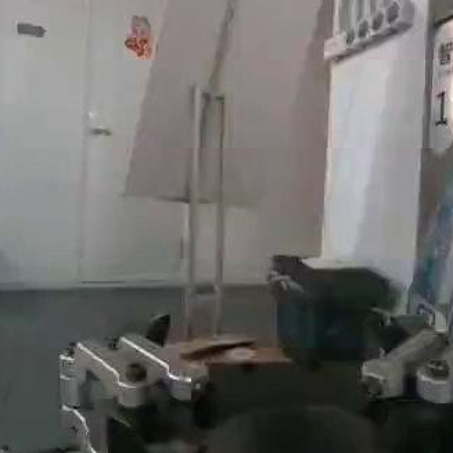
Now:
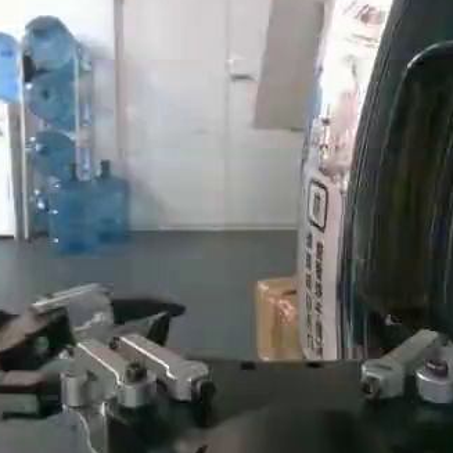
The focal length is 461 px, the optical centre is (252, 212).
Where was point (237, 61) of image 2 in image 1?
[98, 116]
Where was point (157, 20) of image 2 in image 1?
[9, 65]
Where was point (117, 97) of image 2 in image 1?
out of view
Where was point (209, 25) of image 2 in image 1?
[68, 77]
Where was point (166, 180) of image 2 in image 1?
[11, 235]
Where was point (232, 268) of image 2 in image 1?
[87, 331]
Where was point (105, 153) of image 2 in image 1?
out of view
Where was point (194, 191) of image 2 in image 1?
[43, 247]
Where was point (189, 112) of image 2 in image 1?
[41, 163]
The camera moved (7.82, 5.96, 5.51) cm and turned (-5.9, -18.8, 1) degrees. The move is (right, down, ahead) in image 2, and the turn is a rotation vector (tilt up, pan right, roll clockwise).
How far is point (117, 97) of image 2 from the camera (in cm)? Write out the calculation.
In image 1: out of view, so can't triangulate
Depth by eye: about 305.8 cm
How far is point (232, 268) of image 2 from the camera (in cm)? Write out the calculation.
In image 1: (87, 331)
Lens distortion: small
Corrected for the turn = (87, 331) rotated by (5.9, 18.8, -1) degrees = (248, 277)
Shift in x = 248 - 232 = 16 px
Pixels from centre = 248 - 252 = -4 px
Depth = (focal length * move right - pixels from centre * move ahead) / shift = (461 * 7.82 - (-4) * 5.51) / 16 = (3605.02 - (-22.04)) / 16 = 3627.06 / 16 = 226.7 cm
